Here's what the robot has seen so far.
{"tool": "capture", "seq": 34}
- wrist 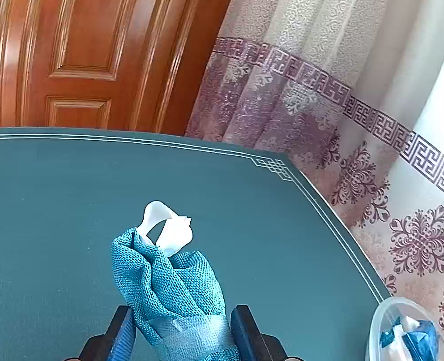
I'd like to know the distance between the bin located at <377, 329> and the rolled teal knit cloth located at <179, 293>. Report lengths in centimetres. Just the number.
24.5
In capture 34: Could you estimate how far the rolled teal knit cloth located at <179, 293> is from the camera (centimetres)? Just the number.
9.7
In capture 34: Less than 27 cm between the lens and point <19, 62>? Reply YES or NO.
NO.
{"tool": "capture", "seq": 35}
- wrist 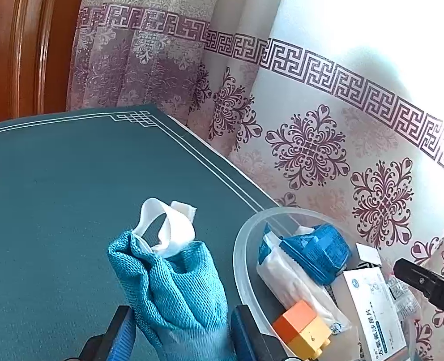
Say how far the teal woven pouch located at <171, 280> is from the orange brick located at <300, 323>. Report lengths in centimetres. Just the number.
12.6
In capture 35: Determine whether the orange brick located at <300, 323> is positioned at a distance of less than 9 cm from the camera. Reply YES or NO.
NO.
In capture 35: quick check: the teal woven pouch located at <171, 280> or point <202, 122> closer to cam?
teal woven pouch located at <171, 280>
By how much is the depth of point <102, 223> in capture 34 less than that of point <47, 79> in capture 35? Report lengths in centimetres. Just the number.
40.7
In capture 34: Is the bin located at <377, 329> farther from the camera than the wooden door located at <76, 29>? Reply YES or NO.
NO.
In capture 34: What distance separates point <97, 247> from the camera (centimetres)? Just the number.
22.7
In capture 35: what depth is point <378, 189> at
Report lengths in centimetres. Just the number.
34.9
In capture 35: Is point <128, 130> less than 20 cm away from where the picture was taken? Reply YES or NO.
NO.
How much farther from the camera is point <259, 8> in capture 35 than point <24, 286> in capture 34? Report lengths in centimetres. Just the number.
24.4
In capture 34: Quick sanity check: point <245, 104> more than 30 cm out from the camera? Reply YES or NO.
YES.
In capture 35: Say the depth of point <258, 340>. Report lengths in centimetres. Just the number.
8.3
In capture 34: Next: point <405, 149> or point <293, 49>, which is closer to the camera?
point <405, 149>
